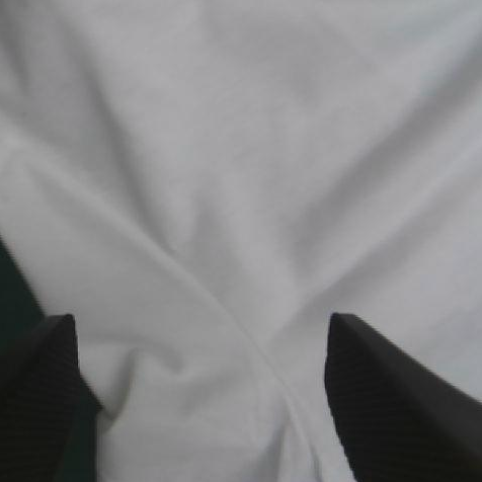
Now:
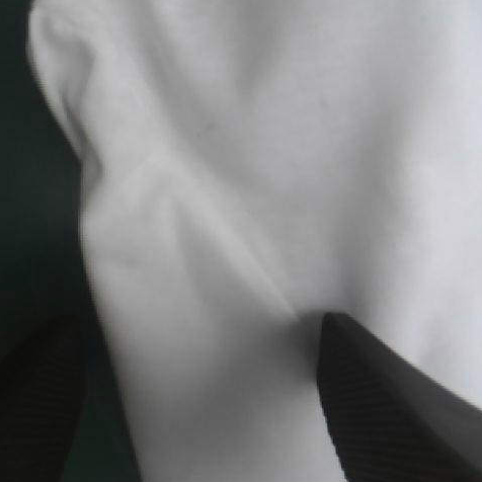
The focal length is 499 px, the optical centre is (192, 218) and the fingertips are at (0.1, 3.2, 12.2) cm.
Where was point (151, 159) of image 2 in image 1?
[3, 143]
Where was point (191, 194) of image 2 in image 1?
[31, 155]
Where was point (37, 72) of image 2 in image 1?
out of view
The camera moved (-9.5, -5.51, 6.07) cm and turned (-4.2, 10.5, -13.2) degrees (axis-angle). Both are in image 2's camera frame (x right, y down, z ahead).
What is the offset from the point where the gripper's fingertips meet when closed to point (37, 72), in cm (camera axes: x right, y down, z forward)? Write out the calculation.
Same point in image 1: out of view, so can't triangulate
Depth by eye ≈ 11.5 cm
Right of the camera = (x - centre x) * depth / focal length = (37 - 192) * 11.5 / 499 = -3.6 cm
Down from the camera = (y - centre y) * depth / focal length = (72 - 218) * 11.5 / 499 = -3.4 cm
Offset = (right, down, depth) - fingertips = (-3.6, -3.4, 11.5) - (0.1, 3.2, 12.2) = (-3.7, -6.6, -0.7) cm
Would closing now pinch that exact spot? no
